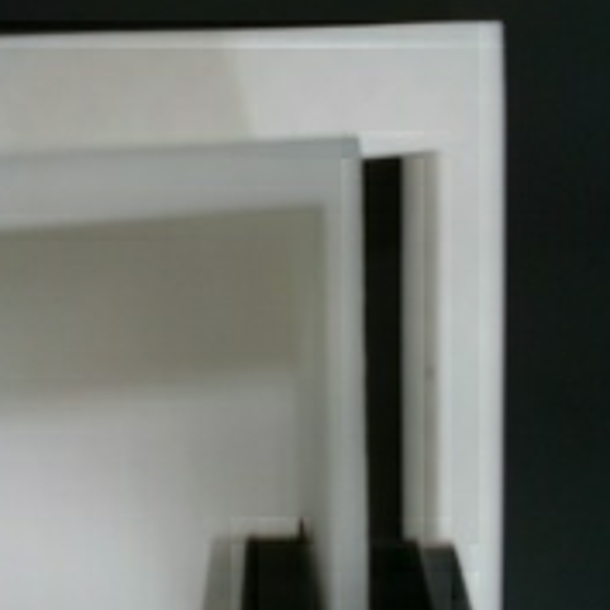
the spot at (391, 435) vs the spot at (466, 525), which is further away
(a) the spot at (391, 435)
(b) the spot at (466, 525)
a
